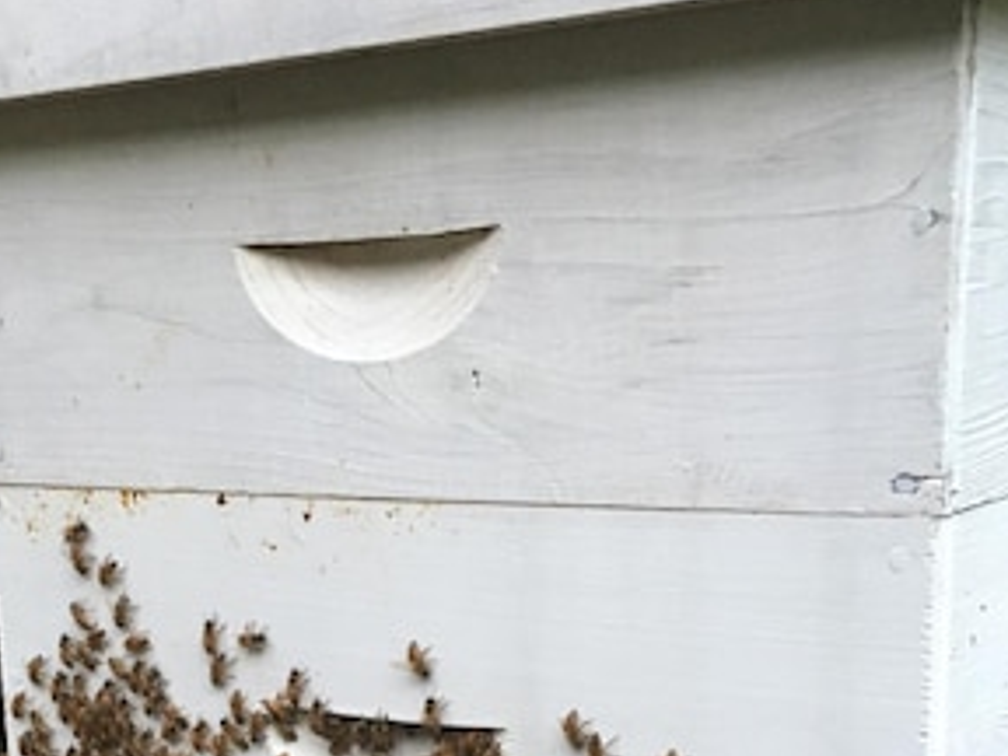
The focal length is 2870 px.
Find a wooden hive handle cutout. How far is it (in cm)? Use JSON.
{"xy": [369, 292], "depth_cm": 107.0}
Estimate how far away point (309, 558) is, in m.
1.093
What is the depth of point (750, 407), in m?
0.978
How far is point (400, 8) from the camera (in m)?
0.993
